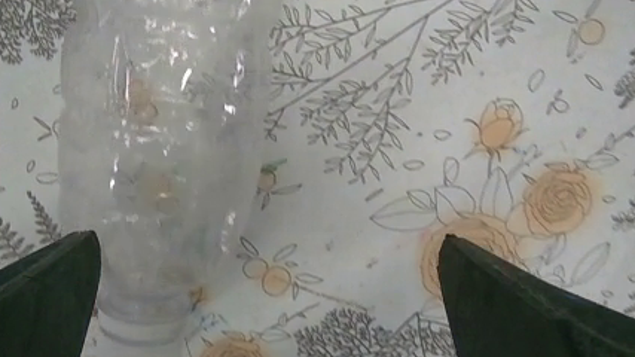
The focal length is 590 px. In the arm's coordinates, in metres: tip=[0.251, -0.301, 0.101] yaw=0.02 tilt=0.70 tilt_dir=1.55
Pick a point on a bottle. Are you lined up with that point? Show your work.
Bottle: at (149, 150)
Where the gripper would land if lowered vertically: (266, 189)
Gap right in the picture: about -0.037 m
Gap up in the picture: about 0.021 m
Picture right, in the arm's axes = (cos(yaw), sin(yaw)) = (cos(0.02), sin(0.02)) = (1.000, 0.020)
Picture up, in the arm's axes = (-sin(yaw), cos(yaw)) = (-0.020, 1.000)
Move = gap right * picture right + gap up * picture up = -0.037 * (1.000, 0.020) + 0.021 * (-0.020, 1.000) = (-0.037, 0.020) m
New position = tip + move = (0.251, -0.301) + (-0.037, 0.020) = (0.214, -0.281) m
Distance to move = sqrt((-0.037)^2 + 0.020^2) = 0.042 m
Lined up (within 0.02 m)? 0.042 >= 0.02, so no
